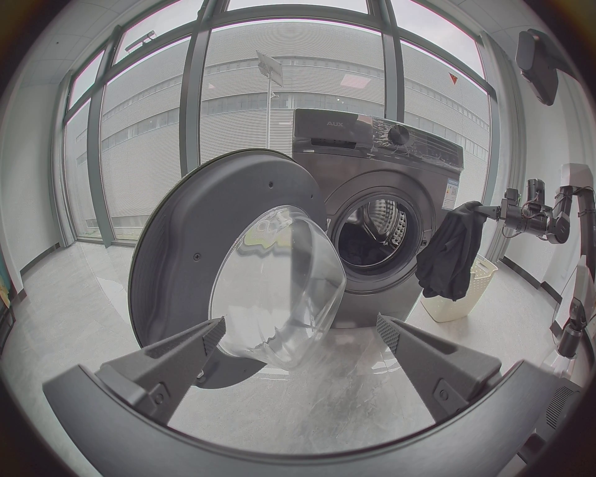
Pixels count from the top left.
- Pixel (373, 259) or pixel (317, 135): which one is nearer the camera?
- pixel (317, 135)
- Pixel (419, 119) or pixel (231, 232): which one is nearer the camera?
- pixel (231, 232)
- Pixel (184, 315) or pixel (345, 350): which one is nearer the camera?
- pixel (184, 315)
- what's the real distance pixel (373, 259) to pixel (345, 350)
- 0.412 m
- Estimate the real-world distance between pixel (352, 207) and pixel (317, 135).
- 0.223 m
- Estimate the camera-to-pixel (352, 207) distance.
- 0.460 m
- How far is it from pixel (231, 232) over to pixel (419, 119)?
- 1.568 m
